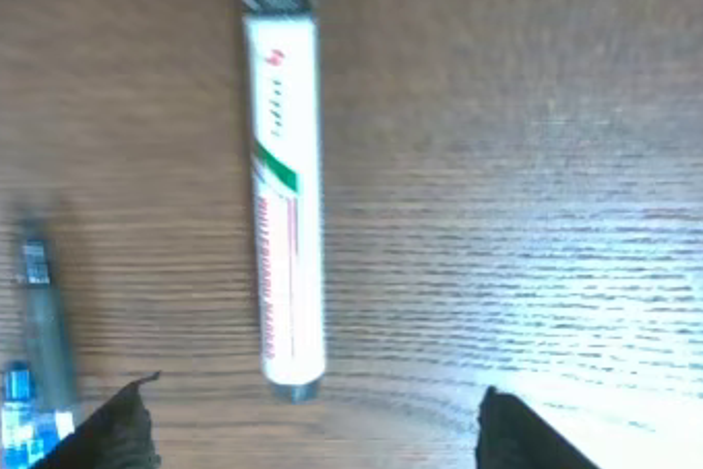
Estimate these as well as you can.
**Question:** Required end-effector translation to the whiteboard marker at column 280, row 19? No need to be exact. Spell it out.
**Answer:** left: one centimetre, up: four centimetres, forward: seven centimetres

